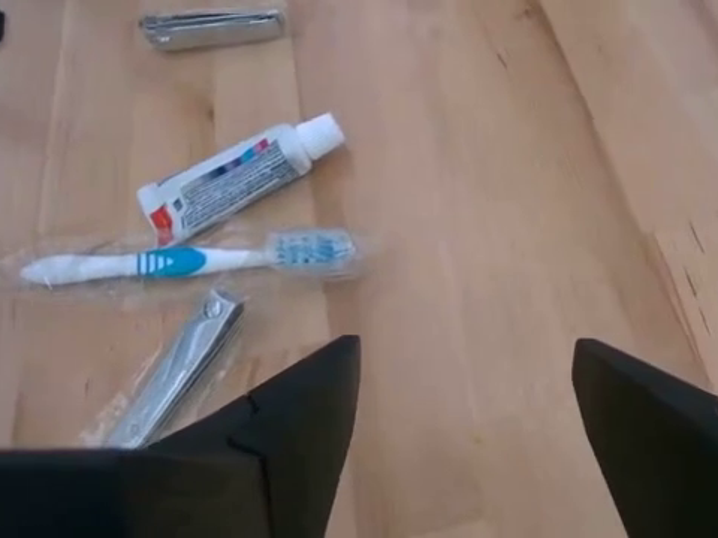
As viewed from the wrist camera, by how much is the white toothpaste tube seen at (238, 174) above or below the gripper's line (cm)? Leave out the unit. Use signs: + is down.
-1.9
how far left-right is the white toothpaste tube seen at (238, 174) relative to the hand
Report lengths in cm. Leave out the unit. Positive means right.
-9.9
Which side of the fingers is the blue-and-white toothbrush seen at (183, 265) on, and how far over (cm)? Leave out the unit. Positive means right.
-11.9
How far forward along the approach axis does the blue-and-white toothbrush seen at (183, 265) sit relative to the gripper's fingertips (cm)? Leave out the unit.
10.4
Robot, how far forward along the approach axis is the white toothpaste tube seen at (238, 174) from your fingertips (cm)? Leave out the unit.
12.8
